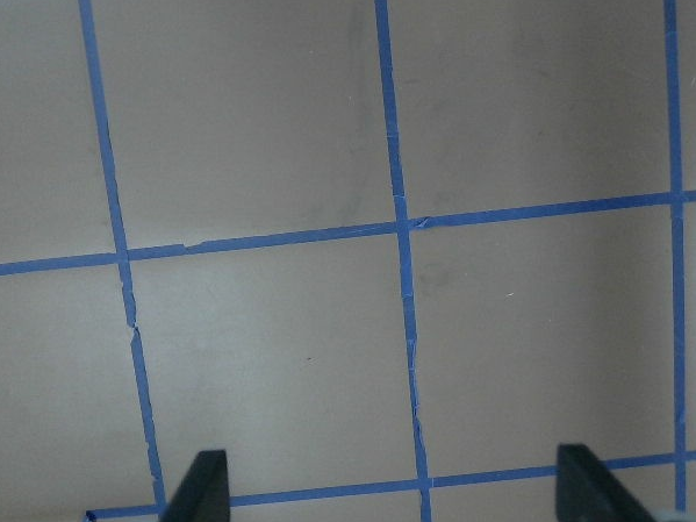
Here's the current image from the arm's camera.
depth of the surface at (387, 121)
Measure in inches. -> Around 17.9 inches
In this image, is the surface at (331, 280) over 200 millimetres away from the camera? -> Yep
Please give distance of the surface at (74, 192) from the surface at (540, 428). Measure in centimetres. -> Around 46.2 centimetres
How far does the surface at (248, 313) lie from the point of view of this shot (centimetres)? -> Around 47.6 centimetres
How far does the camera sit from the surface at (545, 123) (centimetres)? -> Around 45.6 centimetres
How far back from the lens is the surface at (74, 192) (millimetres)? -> Around 463 millimetres
